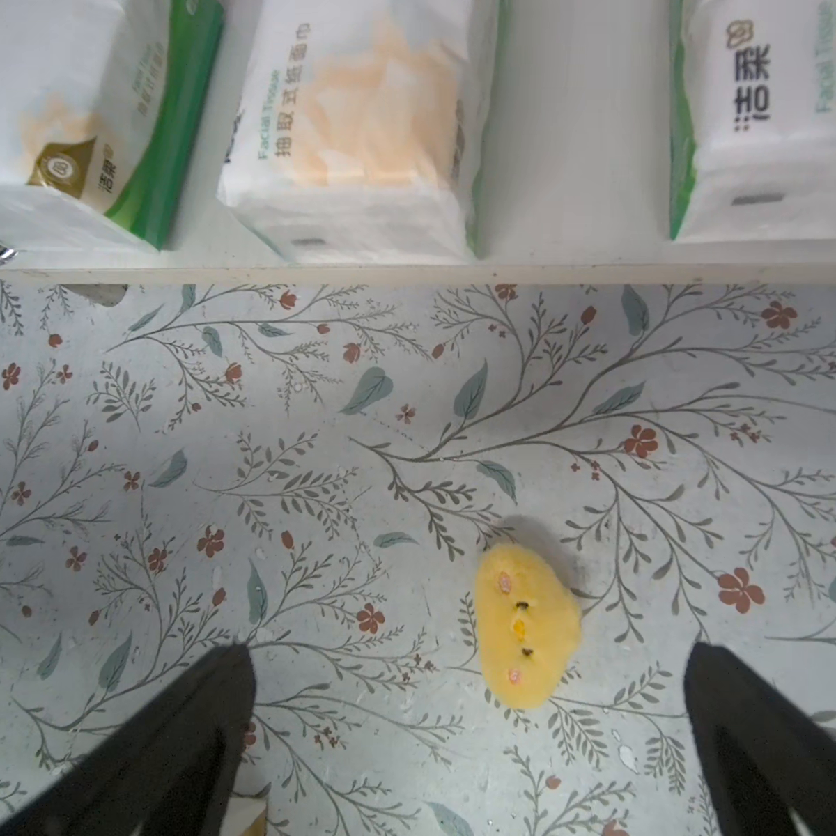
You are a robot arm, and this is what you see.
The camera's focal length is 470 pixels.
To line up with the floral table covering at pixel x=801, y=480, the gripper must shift right.
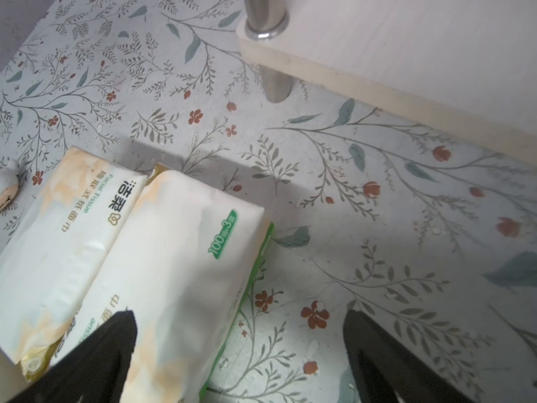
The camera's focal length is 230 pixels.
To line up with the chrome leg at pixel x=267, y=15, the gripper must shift right.
